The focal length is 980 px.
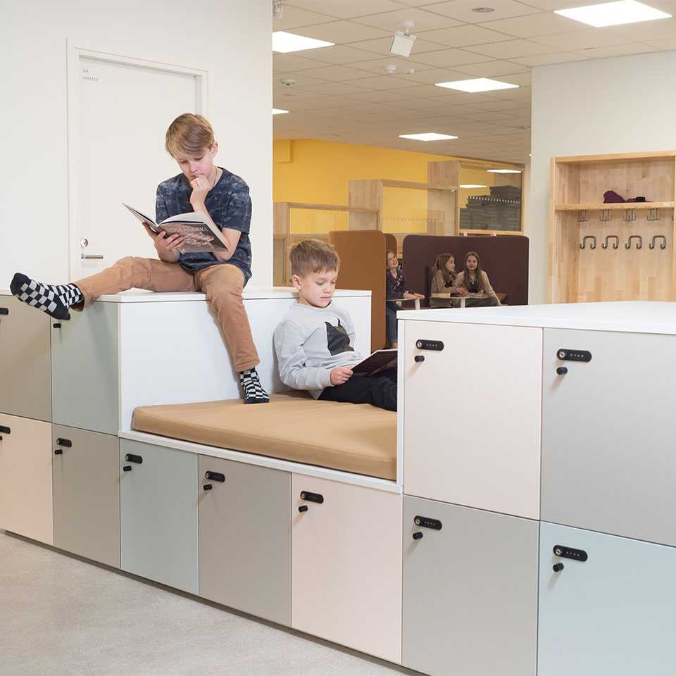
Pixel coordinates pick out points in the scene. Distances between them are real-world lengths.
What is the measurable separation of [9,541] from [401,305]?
5573 millimetres

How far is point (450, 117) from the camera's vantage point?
37.2ft

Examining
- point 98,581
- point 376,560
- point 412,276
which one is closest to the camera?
point 376,560

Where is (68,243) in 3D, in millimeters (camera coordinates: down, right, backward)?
(-453, -1289, -4668)

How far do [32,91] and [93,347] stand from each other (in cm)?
177

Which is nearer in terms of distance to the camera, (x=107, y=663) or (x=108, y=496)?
(x=107, y=663)

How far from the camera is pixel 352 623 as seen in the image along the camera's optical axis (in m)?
2.56

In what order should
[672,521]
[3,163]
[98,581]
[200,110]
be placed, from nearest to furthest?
[672,521] < [98,581] < [3,163] < [200,110]

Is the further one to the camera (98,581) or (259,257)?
(259,257)

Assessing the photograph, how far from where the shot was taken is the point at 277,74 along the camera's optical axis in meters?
8.65

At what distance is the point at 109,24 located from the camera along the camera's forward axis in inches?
189

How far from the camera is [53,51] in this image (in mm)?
4578

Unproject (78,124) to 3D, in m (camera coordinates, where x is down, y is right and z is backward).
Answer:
(-1.02, -1.25, -4.69)

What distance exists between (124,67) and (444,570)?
346 cm

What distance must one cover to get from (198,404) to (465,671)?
1428 millimetres

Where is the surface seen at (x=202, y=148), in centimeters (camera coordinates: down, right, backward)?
(-71, -51, -365)

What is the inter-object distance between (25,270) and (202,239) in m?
1.43

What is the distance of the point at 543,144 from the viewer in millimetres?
8492

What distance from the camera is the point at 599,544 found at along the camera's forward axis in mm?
2088

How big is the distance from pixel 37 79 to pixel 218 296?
183 cm

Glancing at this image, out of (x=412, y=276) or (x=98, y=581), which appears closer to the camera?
(x=98, y=581)

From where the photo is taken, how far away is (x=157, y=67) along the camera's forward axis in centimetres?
500

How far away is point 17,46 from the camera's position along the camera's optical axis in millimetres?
4457
